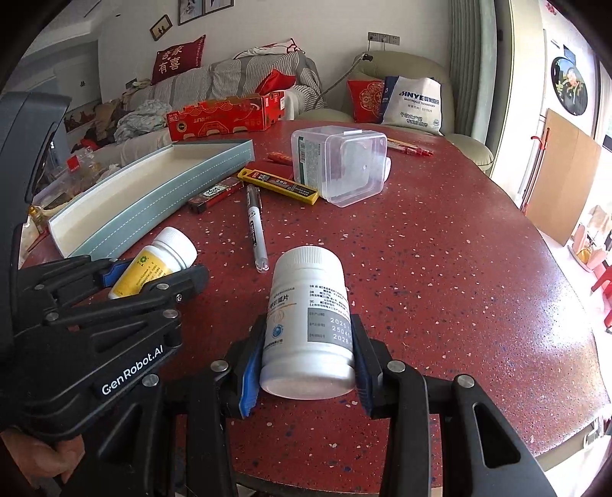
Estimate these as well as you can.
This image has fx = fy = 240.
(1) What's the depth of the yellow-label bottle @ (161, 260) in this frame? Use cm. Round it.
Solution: Approximately 12 cm.
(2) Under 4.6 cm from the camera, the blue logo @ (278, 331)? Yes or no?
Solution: No.
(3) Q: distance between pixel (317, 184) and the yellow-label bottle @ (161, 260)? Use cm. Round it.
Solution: Approximately 16 cm.
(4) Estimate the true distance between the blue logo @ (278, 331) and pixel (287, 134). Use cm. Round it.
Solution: Approximately 49 cm.
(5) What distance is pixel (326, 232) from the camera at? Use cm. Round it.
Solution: Approximately 20 cm.
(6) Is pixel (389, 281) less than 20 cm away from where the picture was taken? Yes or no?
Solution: Yes.
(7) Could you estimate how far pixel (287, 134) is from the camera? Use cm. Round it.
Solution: Approximately 47 cm.
